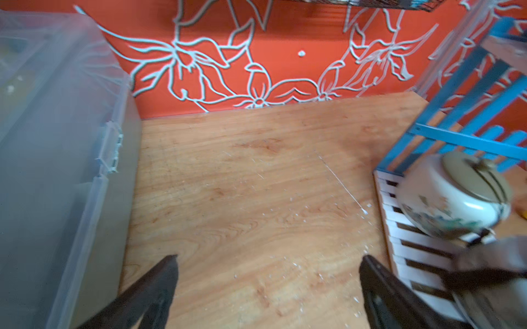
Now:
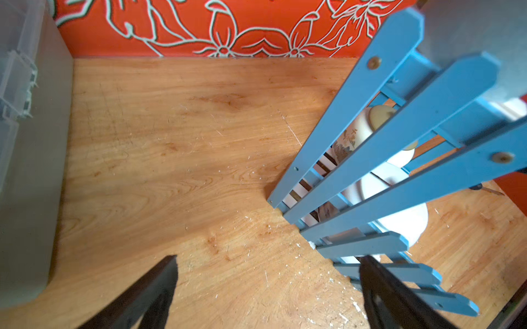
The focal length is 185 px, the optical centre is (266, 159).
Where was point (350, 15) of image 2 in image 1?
[373, 59]
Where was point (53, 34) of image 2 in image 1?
[132, 105]
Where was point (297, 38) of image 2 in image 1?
[325, 84]
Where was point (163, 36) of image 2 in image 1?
[210, 96]
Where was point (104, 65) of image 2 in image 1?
[163, 123]
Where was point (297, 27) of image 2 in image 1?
[325, 75]
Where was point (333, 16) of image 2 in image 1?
[358, 61]
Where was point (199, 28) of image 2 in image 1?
[239, 86]
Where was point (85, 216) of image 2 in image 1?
[145, 262]
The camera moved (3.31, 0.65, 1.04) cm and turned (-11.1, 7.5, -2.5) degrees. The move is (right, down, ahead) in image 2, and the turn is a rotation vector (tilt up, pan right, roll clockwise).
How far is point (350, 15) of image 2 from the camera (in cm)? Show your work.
Match in image 1: (373, 59)
Lens distortion: small, but non-square pixels can throw off triangulation
Depth by eye ≈ 56.2 cm
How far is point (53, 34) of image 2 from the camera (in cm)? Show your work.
Match in image 1: (132, 105)
Lens distortion: small, but non-square pixels can throw off triangulation
Depth by eye ≈ 30.0 cm
